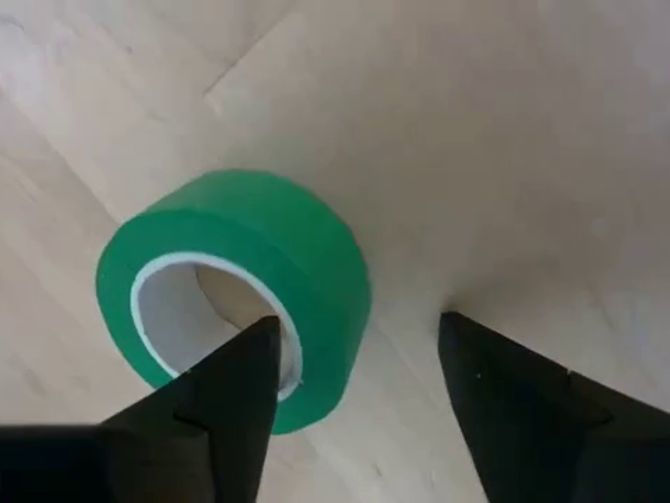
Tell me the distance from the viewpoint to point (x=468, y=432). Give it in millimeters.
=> 92
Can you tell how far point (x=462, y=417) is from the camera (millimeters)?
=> 94
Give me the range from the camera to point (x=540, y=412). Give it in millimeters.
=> 67
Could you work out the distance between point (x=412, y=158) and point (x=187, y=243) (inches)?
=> 1.9
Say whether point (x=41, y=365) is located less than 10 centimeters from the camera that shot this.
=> no
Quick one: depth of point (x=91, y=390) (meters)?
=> 0.171
